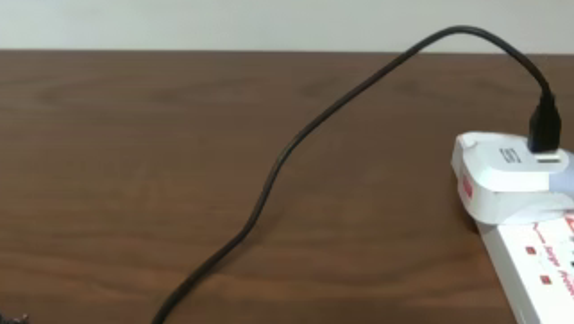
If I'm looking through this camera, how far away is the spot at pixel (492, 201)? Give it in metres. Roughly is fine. 0.33
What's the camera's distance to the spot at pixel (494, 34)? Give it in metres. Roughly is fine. 0.60
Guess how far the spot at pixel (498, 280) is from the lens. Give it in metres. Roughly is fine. 0.33
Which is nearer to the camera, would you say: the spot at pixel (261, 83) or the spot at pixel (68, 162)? spot at pixel (68, 162)
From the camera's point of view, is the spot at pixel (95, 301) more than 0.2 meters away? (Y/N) Y
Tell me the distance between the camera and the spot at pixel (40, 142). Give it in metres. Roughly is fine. 0.46
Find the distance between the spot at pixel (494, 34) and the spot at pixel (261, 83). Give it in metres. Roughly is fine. 0.25
